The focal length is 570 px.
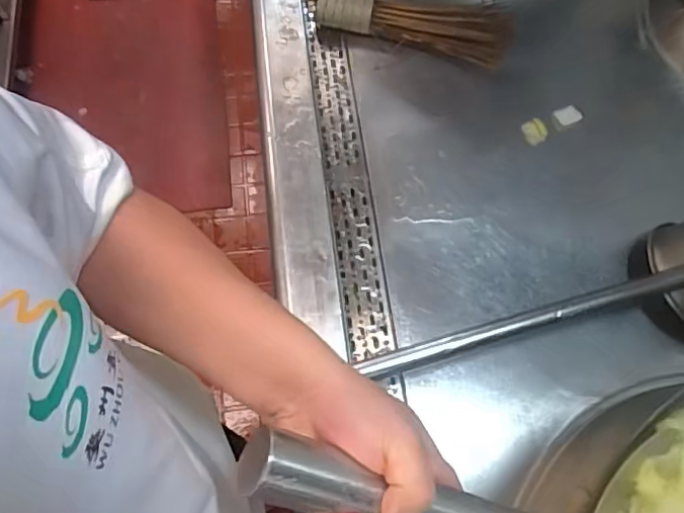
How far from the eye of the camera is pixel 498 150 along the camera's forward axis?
814mm

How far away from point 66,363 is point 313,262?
457 mm

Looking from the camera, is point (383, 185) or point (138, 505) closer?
point (138, 505)

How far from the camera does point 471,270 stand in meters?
0.762

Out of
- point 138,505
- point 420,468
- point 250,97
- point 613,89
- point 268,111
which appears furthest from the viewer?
point 250,97

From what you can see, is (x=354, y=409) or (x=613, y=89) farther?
(x=613, y=89)

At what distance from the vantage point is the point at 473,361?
69.8cm

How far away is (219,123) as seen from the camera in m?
1.686

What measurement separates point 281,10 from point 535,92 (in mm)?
394

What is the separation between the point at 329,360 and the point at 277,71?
537 millimetres

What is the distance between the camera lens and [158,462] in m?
0.284

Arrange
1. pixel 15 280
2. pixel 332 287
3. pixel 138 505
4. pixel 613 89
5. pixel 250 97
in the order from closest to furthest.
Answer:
pixel 15 280
pixel 138 505
pixel 332 287
pixel 613 89
pixel 250 97

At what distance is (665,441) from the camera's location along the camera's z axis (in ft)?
1.355

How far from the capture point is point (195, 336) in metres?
0.366

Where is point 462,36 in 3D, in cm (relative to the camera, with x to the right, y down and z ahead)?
(17.7, -32.2, 82.2)

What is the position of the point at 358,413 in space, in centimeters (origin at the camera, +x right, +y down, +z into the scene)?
(0.9, 8.7, 32.4)

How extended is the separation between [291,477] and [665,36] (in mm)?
897

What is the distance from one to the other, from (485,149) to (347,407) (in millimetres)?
575

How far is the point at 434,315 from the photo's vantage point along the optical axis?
0.734 m

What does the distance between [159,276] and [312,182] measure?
1.230ft

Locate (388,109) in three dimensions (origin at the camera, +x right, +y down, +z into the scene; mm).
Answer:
(68, -218, 837)

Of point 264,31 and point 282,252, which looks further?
point 264,31

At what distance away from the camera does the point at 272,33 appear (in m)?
0.795
